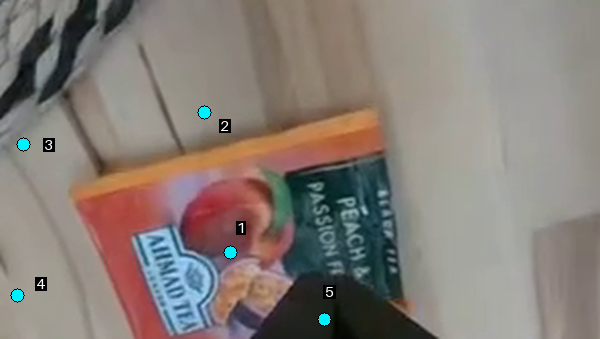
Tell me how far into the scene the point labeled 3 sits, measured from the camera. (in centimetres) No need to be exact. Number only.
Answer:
15
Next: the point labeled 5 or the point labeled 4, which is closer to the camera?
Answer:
point labeled 5
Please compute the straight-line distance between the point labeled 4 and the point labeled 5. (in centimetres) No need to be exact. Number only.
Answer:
11
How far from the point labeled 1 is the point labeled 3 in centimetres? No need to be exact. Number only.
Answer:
6
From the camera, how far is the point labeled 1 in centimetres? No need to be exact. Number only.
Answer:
16
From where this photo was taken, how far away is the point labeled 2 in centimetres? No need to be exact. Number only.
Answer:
15
